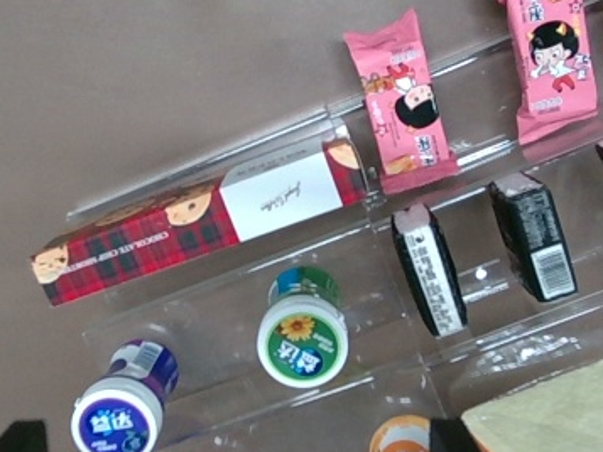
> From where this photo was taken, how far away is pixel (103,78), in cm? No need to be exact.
~53 cm
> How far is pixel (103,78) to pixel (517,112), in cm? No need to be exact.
~33 cm
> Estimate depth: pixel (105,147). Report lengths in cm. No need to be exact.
~54 cm
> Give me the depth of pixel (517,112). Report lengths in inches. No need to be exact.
~19 in
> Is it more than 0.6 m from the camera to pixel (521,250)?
no
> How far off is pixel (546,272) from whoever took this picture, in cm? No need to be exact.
~41 cm
